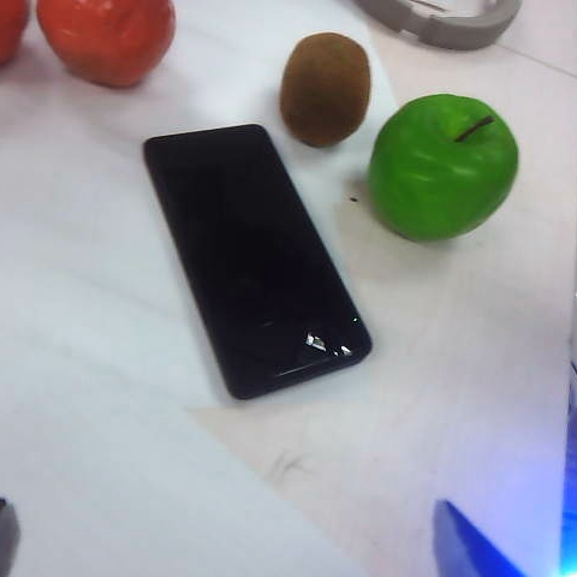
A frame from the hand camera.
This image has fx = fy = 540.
* **the kiwi left or right of hand:** right
* **tool tip to the fruit at (111, 42) (m):** 0.288
* **the kiwi offset from the gripper tips along pointing direction (m):** 0.282
